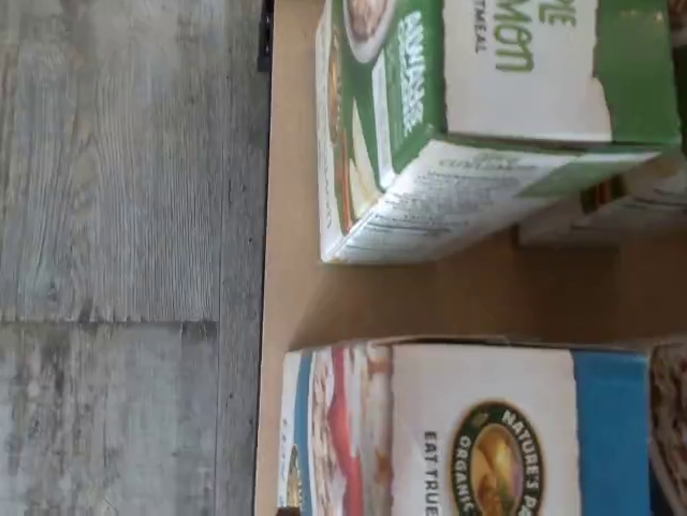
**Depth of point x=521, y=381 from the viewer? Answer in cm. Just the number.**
14.2

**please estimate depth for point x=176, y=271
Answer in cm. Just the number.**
41.4

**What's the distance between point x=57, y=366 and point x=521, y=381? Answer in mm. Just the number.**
335

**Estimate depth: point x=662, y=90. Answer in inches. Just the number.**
6.3

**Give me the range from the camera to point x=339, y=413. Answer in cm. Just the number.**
18.0

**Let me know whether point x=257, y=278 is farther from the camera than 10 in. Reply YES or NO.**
YES

